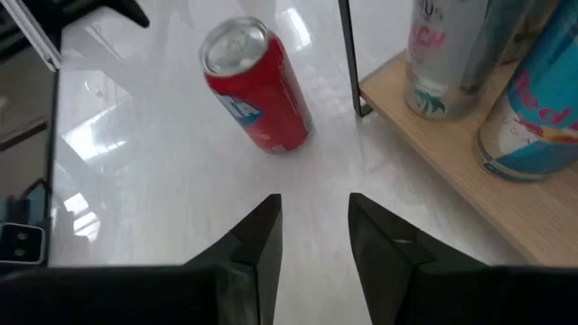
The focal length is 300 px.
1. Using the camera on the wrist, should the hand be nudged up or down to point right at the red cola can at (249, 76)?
Up
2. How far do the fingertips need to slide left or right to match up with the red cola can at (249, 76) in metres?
Left: 0.035 m
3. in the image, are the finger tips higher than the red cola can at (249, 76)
No
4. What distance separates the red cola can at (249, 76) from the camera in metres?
0.199 m
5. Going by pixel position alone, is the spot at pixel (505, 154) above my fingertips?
Yes
